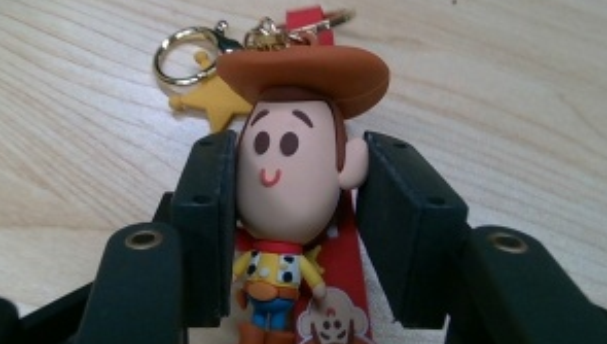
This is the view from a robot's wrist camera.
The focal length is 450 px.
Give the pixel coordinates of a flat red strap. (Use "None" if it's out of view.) (340,318)
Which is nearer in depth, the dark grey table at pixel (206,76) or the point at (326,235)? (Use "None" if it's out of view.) None
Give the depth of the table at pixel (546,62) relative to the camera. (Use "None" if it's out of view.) 0.150 m
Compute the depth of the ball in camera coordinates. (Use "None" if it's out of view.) None
